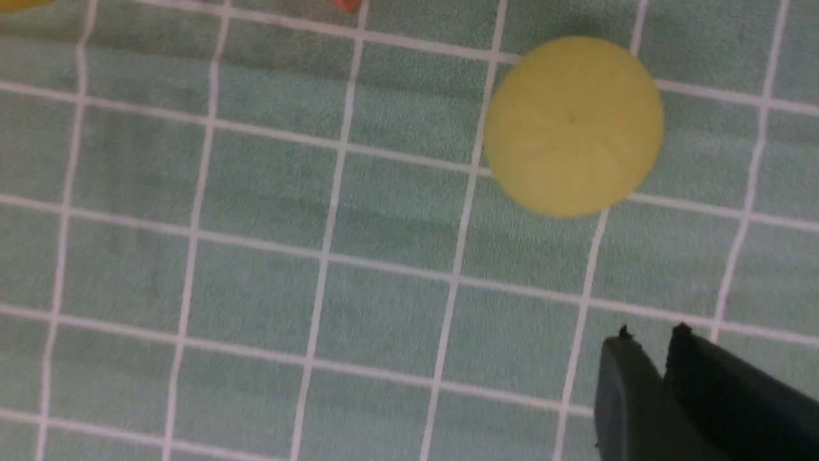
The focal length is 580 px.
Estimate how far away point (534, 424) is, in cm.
20.8
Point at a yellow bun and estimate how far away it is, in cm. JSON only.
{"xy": [572, 130], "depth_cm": 17.0}
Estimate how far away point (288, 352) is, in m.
0.22
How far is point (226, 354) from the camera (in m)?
0.23
